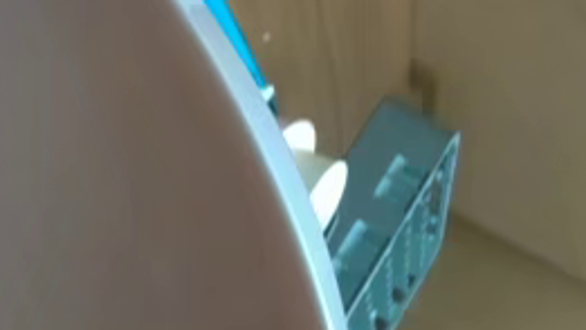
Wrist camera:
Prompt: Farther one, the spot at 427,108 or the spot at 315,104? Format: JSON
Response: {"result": "spot at 427,108"}

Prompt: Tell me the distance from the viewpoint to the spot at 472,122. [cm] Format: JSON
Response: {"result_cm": 96.3}

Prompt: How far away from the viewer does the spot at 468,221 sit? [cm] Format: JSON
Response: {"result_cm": 127.2}

